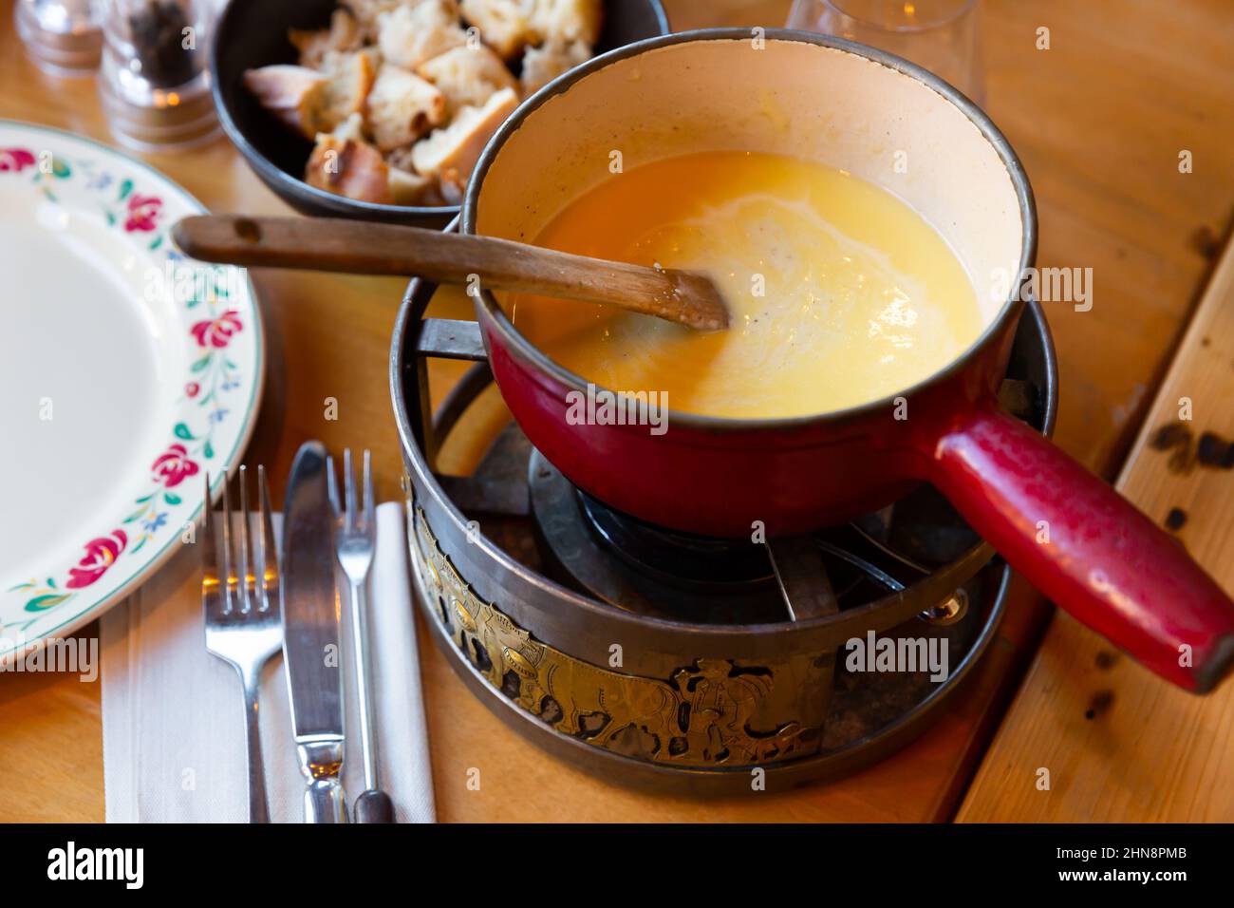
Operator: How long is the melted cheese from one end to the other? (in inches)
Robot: About 6.7 inches
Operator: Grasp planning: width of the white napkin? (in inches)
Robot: About 4.2 inches
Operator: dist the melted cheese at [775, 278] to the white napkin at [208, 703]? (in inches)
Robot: About 10.3 inches
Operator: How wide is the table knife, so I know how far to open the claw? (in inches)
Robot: About 0.8 inches
